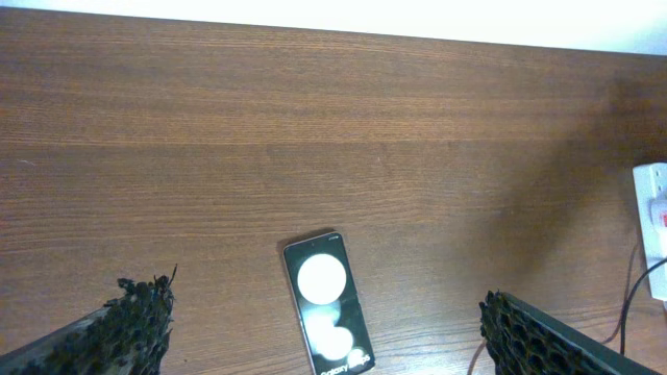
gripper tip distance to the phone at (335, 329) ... 12.5 in
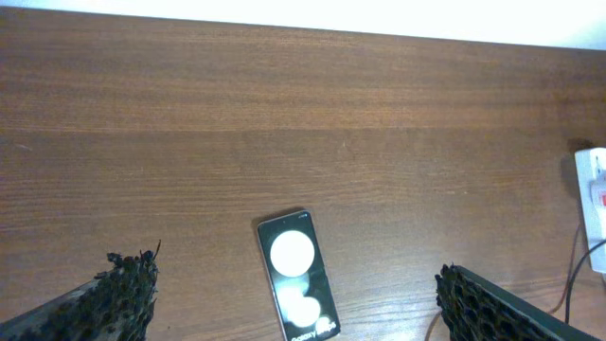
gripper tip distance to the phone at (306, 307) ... 12.7 in
